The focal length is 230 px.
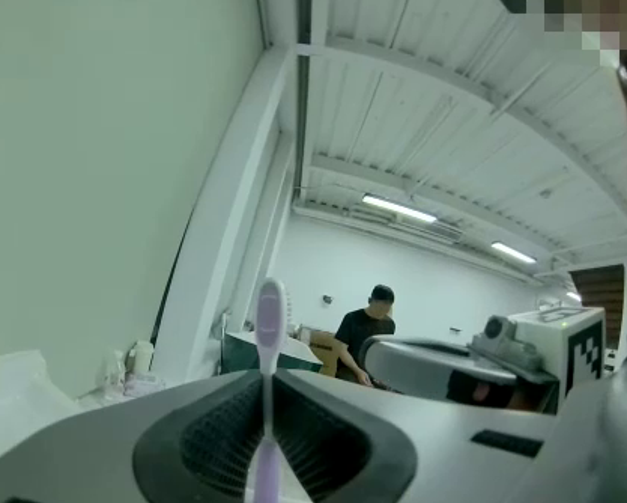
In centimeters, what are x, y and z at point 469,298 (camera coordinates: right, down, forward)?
(320.7, 90.2, 427.2)

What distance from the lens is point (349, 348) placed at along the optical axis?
1677mm

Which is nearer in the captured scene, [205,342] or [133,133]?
[133,133]

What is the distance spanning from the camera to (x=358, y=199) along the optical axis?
388.0 centimetres

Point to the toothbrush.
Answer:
[269,315]

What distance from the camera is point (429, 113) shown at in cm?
189.5

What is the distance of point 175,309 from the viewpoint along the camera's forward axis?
90.8 centimetres

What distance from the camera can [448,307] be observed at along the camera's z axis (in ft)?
13.807

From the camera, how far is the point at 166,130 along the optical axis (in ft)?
2.023

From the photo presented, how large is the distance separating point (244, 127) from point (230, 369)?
1.434 meters

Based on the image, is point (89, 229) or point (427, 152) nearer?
point (89, 229)

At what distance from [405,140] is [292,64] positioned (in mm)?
1476

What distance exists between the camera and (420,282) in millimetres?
4216

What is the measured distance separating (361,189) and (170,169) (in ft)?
10.226

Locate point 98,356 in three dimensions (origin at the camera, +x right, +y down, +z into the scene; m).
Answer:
(-0.708, 0.353, 0.500)

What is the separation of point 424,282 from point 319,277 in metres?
2.027

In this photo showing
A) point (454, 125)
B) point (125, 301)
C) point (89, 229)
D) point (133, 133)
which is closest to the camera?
point (89, 229)

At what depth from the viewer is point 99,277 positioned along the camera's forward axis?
47.7 cm
